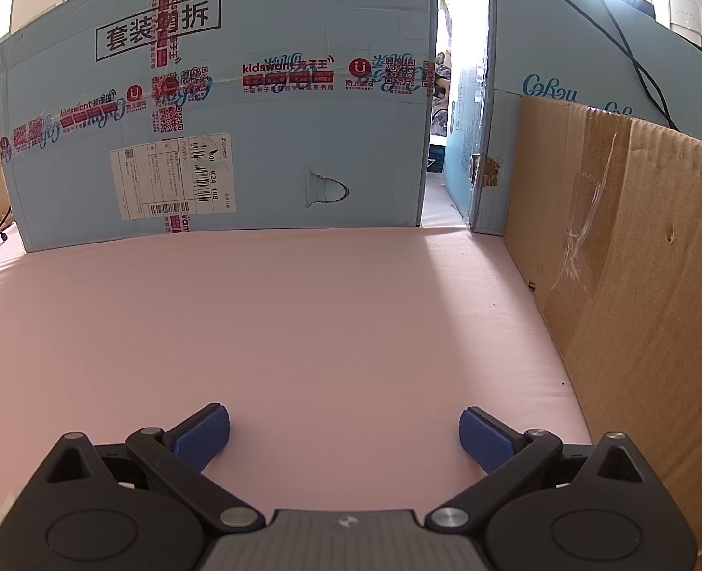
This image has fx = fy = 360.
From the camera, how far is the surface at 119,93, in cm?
24.8cm

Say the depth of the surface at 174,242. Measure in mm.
304mm

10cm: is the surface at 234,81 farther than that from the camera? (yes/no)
Yes

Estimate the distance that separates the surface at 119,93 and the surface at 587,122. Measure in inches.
14.2in

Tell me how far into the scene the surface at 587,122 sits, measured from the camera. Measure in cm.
14.7cm

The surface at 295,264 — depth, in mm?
268mm

